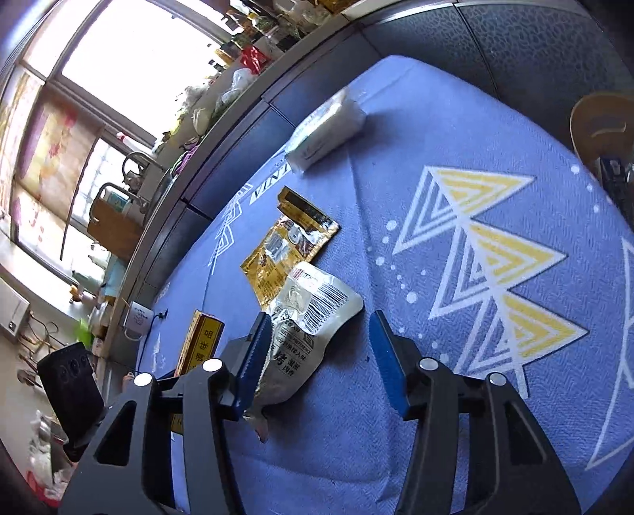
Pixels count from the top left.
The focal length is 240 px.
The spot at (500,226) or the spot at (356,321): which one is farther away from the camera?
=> The spot at (356,321)
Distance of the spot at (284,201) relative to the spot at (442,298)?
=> 0.154 m
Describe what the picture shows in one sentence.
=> A gripper with two black fingers reaches over a table with a blue tree-patterned cloth, where a few wrappers and small packages lie, with a cluttered kitchen counter and windows behind.
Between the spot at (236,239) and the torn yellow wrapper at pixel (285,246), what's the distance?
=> 0.146 m
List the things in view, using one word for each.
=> Gripper, tablecloth, wrappers, box, mug, faucet, counter, windows, curtains
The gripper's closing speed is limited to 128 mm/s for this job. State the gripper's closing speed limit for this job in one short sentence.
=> The closing speed limit is 128 mm/s.
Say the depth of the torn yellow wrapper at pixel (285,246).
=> 0.216 m
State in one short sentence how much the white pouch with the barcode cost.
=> I can't tell its price from the photo.
